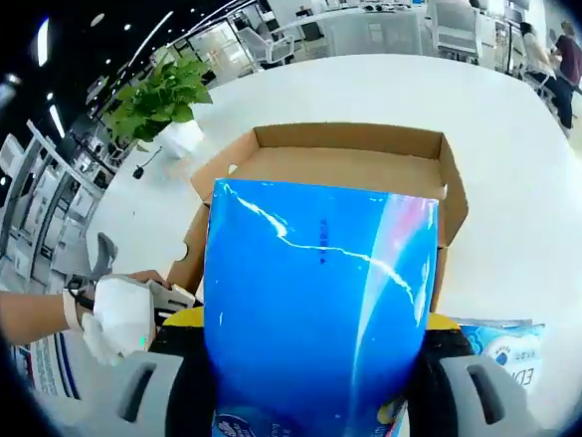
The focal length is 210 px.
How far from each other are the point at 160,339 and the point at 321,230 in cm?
8.2

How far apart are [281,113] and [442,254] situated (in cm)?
50.5

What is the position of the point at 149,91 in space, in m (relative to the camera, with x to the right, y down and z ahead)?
(-0.394, -0.349, 0.400)

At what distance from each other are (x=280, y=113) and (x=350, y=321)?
1.797ft

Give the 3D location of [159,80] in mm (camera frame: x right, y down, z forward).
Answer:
(-365, -376, 396)

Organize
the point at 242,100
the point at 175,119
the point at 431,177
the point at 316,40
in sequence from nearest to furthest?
the point at 431,177
the point at 175,119
the point at 242,100
the point at 316,40

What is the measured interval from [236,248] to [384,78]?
611 mm

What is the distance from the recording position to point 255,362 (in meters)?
0.06

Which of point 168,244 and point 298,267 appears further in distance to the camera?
point 168,244

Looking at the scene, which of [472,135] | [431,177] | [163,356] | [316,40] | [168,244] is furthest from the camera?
[316,40]

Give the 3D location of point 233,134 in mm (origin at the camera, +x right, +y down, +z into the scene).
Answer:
(-166, -237, 548)

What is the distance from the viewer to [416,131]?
21.1cm

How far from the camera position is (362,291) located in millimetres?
63

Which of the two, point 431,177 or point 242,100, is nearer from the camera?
point 431,177

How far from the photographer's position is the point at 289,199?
0.07 metres

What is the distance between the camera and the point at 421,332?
2.28 inches

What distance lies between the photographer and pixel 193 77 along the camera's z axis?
16.93 inches

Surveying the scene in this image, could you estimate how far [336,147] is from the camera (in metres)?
0.28

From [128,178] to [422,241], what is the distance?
1.27 m

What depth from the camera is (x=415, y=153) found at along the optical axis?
0.23 m

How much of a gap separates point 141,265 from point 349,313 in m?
0.56

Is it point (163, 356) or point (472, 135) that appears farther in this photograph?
point (472, 135)

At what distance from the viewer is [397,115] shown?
1.147 feet
